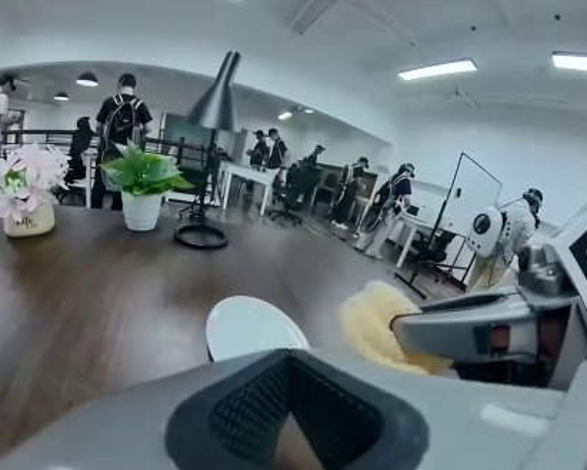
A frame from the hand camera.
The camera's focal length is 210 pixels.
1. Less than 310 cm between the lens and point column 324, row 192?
no
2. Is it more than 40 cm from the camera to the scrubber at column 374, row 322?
no
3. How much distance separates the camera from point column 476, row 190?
I'd estimate 213.1 cm.
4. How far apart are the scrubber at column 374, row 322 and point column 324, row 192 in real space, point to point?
Roughly 438.6 cm in a straight line.
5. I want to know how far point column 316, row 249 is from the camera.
Depth: 67.2 cm.
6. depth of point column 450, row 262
Estimated at 310.8 cm.
